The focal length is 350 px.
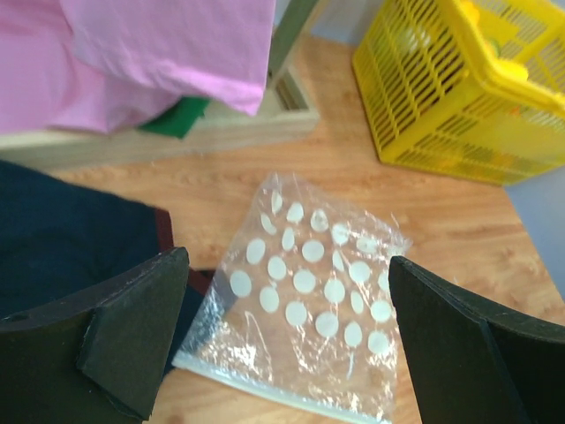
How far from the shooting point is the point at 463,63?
0.434 metres

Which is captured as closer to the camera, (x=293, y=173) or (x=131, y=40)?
(x=131, y=40)

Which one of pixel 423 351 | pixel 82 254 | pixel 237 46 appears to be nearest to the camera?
pixel 423 351

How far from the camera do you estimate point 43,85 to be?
1.244 feet

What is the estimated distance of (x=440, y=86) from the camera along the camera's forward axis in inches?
18.56

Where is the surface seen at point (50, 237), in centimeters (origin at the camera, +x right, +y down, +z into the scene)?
(-20.8, 1.9, 29.9)

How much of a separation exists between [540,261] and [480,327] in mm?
805

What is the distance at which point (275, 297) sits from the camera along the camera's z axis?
413 mm

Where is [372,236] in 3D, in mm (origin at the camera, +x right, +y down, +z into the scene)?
(119, 30, 485)

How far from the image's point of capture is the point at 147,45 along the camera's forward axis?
0.210 m

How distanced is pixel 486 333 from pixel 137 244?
336mm

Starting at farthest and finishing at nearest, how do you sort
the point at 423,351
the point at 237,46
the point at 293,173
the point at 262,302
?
the point at 293,173, the point at 262,302, the point at 237,46, the point at 423,351

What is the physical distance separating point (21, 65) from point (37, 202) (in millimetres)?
189

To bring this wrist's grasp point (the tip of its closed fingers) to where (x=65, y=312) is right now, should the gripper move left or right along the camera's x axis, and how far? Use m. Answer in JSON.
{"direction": "left", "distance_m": 0.050}

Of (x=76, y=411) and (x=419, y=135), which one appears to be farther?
(x=419, y=135)

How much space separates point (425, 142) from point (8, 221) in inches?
21.22

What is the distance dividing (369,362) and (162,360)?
0.368 meters

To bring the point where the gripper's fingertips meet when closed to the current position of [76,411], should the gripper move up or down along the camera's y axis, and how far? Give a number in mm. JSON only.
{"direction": "down", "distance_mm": 26}

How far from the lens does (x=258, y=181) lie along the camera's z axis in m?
0.479

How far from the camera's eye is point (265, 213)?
42.1cm

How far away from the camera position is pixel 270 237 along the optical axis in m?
0.423

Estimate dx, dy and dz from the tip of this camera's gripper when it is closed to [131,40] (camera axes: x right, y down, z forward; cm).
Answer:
(-9.5, -12.5, 5.9)

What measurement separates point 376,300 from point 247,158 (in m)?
0.266

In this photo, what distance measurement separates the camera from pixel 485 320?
0.260 ft

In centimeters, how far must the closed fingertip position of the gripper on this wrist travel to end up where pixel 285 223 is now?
29.6

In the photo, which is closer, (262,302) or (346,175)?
(262,302)

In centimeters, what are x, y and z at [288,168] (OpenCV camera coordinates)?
(0.0, -7.0, 51.3)
